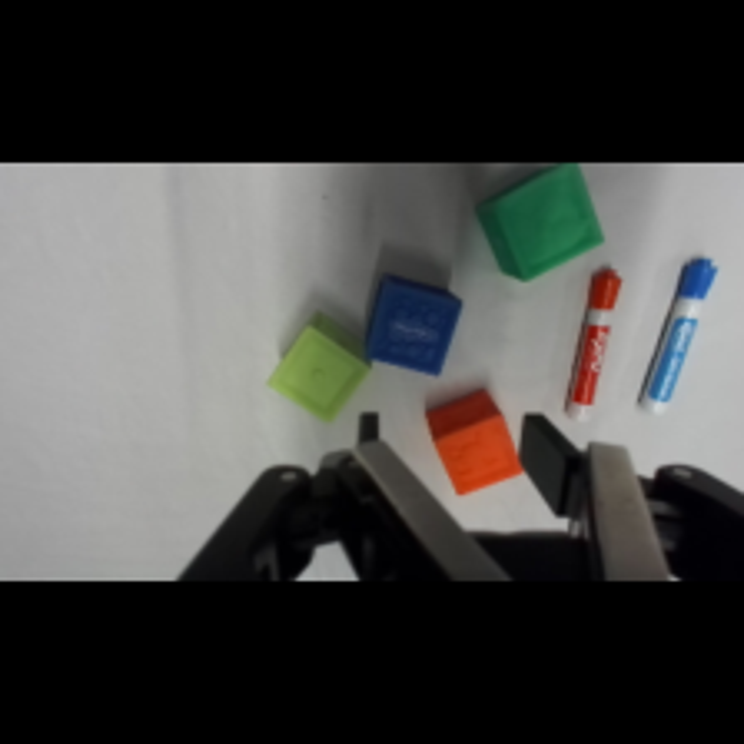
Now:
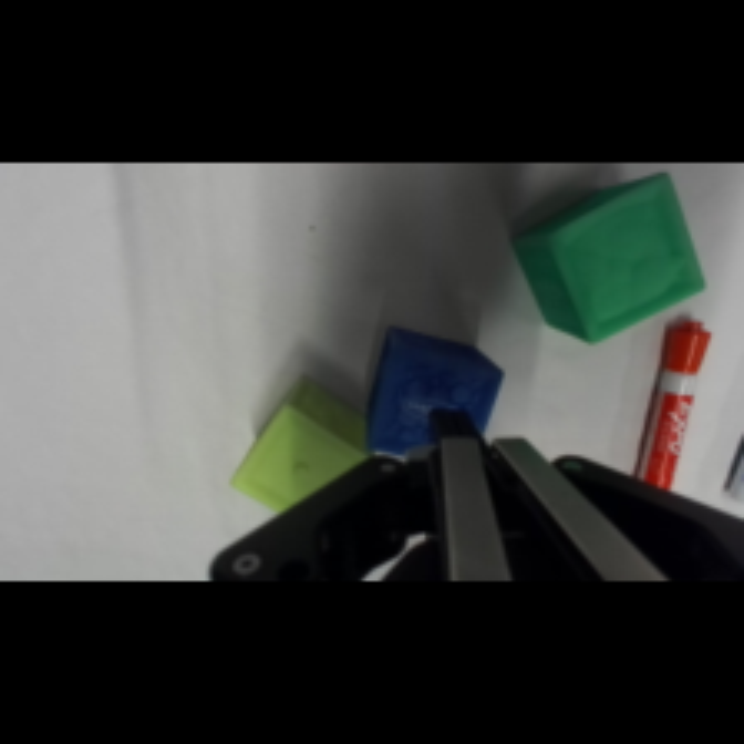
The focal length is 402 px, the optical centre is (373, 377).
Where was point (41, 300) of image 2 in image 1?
[120, 252]
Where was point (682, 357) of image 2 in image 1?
[601, 297]
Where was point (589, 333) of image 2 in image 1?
[523, 274]
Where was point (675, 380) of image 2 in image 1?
[597, 315]
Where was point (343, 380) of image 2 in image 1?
[348, 315]
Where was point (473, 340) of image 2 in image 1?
[446, 284]
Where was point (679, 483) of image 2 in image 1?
[600, 395]
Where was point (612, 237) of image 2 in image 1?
[538, 204]
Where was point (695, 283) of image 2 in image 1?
[597, 238]
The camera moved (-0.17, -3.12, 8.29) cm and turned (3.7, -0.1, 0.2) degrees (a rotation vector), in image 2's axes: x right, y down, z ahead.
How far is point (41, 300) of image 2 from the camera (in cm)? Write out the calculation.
Same point in image 1: (120, 252)
Lens distortion: small
With the camera's turn undone = (120, 252) rotated by (-3.7, 0.1, -0.2) degrees = (125, 281)
Disparity in x = 125 − 41 = 84 px
Pixels from centre = 125 − 373 = -248 px
Depth = (focal length × move right − pixels from centre × move ahead) / disparity = (402 × (-0.17) − (-248) × 8.29) / 84 = (-68.34 − (-2055.92)) / 84 = 1987.58 / 84 = 23.7 cm
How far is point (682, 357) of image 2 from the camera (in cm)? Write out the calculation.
Same point in image 1: (601, 297)
Lens distortion: small
With the camera's turn undone = (601, 297) rotated by (-3.7, 0.1, -0.2) degrees = (599, 323)
Disparity in x = 599 − 682 = -83 px
Pixels from centre = 599 − 373 = 226 px
Depth = (focal length × move right − pixels from centre × move ahead) / disparity = (402 × (-0.17) − 226 × 8.29) / (-83) = (-68.34 − 1873.54) / (-83) = -1941.88 / (-83) = 23.4 cm
